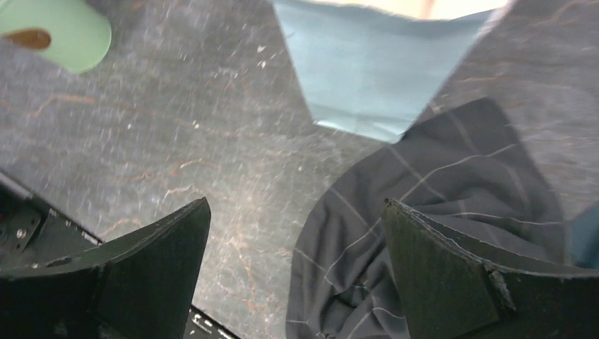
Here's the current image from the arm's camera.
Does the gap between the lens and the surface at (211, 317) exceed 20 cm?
Yes.
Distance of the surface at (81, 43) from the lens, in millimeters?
Looks like 443 mm.
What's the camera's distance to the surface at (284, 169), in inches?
The camera is 16.0 in from the surface at (284, 169).
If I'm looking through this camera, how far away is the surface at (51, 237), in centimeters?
It's roughly 44.8 cm from the lens.
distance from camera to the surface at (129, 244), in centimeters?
8.9 cm from the camera.
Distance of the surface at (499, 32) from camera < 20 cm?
No.
